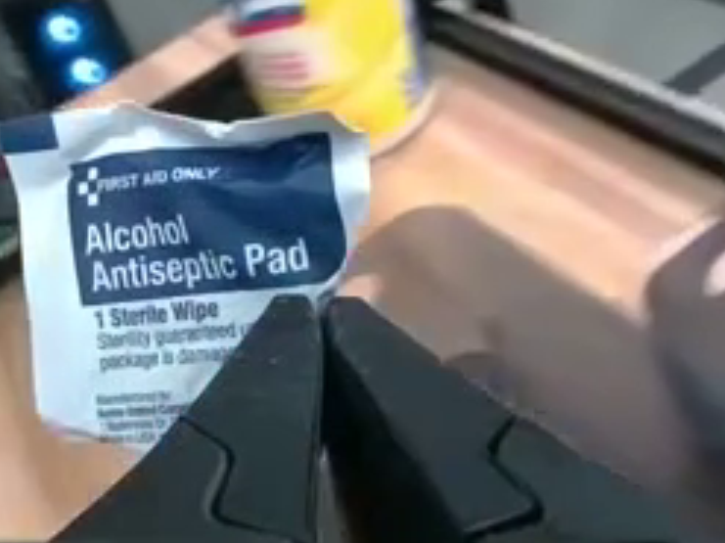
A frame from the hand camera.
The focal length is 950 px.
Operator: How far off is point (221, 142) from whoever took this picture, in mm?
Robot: 121 mm
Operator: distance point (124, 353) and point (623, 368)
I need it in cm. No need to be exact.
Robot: 29 cm
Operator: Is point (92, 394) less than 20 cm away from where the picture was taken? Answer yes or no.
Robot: yes
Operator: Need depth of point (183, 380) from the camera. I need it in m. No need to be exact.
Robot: 0.12 m
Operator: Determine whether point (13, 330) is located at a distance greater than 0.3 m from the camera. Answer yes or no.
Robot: yes
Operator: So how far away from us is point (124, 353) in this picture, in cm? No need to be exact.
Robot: 12 cm
